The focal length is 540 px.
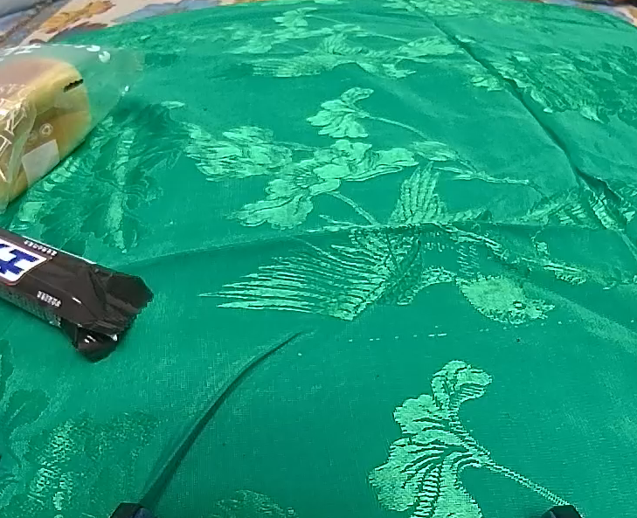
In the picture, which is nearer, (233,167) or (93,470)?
(93,470)

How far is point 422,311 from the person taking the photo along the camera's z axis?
155mm

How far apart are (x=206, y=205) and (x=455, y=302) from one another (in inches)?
3.90

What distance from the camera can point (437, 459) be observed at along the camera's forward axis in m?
0.119

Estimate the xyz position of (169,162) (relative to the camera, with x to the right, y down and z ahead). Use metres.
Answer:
(-0.064, -0.043, 0.227)

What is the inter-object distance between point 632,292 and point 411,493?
105mm

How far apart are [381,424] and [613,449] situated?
6.2 centimetres

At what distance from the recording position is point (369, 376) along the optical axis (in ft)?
0.454

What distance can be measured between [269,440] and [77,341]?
66mm

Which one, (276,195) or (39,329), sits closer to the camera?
(39,329)

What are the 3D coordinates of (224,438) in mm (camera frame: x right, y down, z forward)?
(-24, 43, 126)

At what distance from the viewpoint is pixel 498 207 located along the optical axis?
0.634 feet

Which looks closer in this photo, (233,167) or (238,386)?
(238,386)

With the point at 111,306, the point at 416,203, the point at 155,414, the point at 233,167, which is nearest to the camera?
the point at 155,414

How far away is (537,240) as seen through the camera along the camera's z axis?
179 mm

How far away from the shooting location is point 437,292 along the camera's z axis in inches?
6.33

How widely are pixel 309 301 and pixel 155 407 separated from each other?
5.4cm

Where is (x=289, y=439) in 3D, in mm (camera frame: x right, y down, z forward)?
(-7, 43, 125)

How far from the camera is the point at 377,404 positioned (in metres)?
0.131

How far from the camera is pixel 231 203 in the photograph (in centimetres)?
20.0

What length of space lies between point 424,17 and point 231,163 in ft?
0.835

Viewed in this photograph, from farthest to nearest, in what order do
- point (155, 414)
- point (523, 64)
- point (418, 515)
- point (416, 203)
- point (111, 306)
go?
point (523, 64) > point (416, 203) > point (111, 306) > point (155, 414) > point (418, 515)

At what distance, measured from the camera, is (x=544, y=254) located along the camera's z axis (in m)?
0.173
